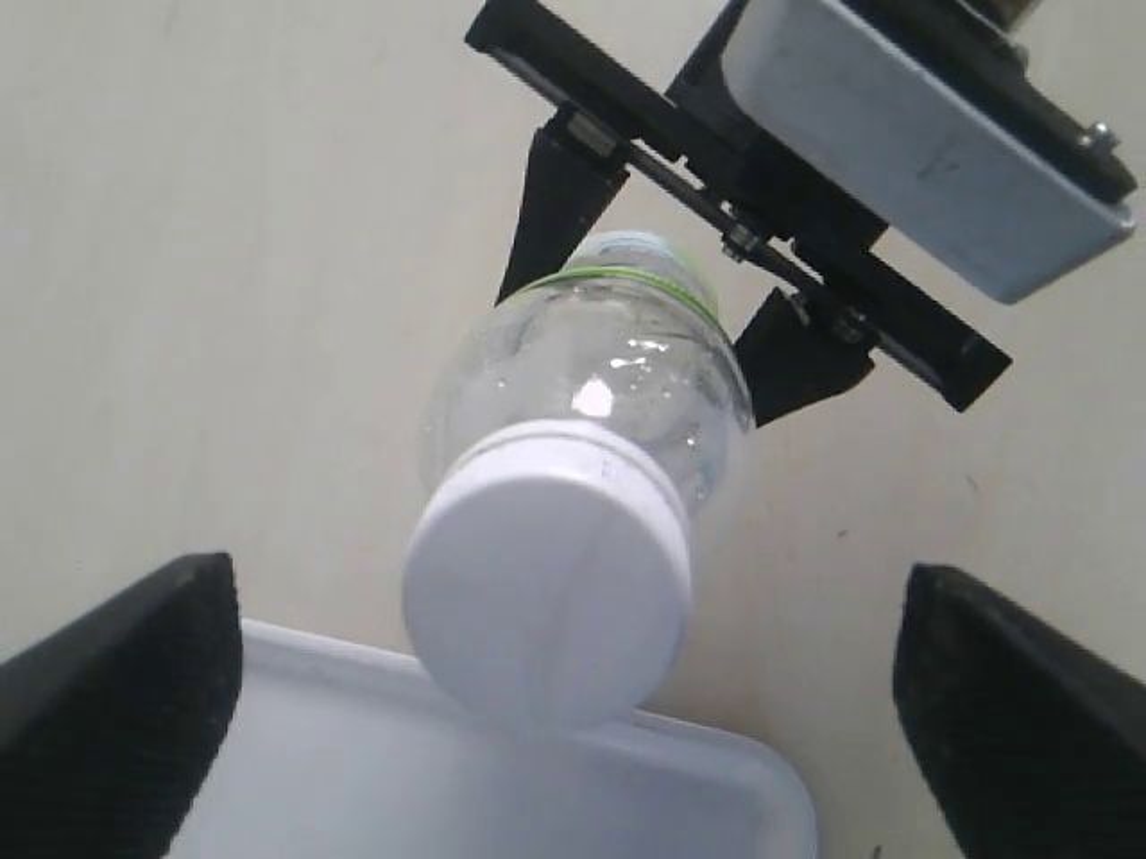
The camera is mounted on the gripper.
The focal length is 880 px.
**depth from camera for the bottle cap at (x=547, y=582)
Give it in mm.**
124 mm, roughly.

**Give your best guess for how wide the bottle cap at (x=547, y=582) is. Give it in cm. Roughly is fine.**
Maybe 4 cm.

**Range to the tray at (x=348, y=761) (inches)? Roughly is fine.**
Somewhere near 13 in.

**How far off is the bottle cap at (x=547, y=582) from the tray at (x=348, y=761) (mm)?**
Close to 250 mm.

